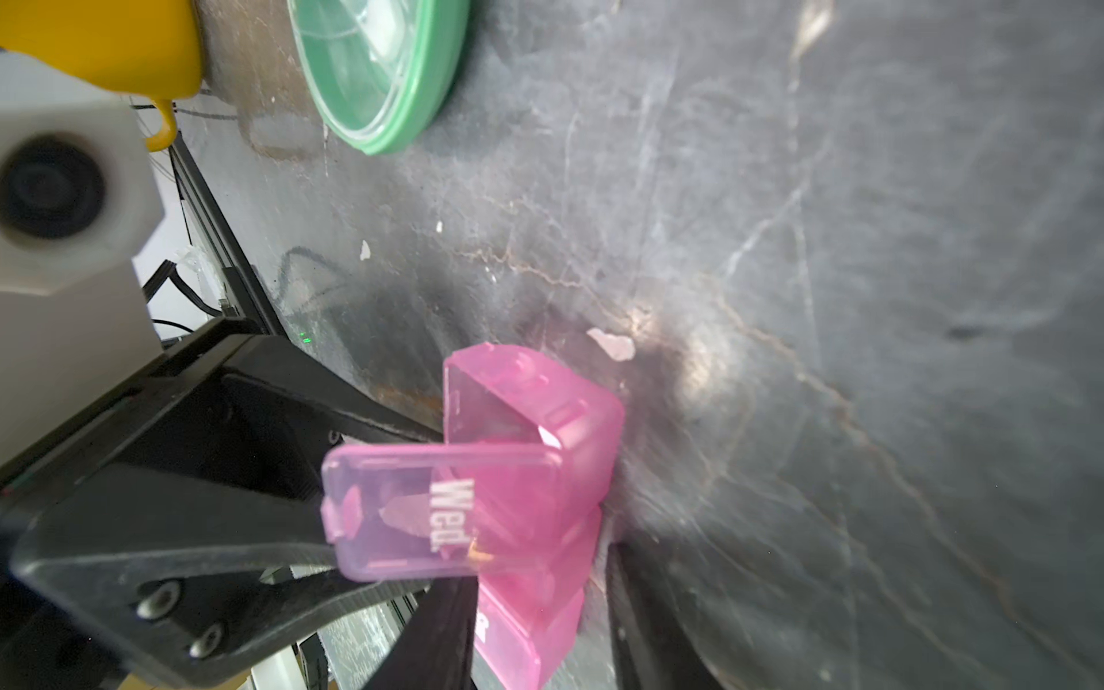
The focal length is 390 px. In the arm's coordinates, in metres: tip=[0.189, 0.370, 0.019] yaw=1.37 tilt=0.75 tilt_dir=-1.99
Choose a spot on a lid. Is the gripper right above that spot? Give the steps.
Lid: pixel (411, 513)
Spot straight below the gripper: (544, 563)
Gap right in the image: about -0.011 m
Gap up in the image: about 0.024 m
Image right, in the arm's axes = (cos(yaw), sin(yaw)) = (cos(1.37), sin(1.37)) = (0.199, 0.980)
Image up, in the arm's axes = (-sin(yaw), cos(yaw)) = (-0.980, 0.199)
Move = gap right * image right + gap up * image up = -0.011 * (0.199, 0.980) + 0.024 * (-0.980, 0.199) = (-0.026, -0.006) m
Target = tip + move = (0.189, 0.370) + (-0.026, -0.006) = (0.163, 0.364) m
Length of the move = sqrt((-0.026)^2 + (-0.006)^2) = 0.027 m
Lined up (within 0.02 m)? 0.027 >= 0.02, so no
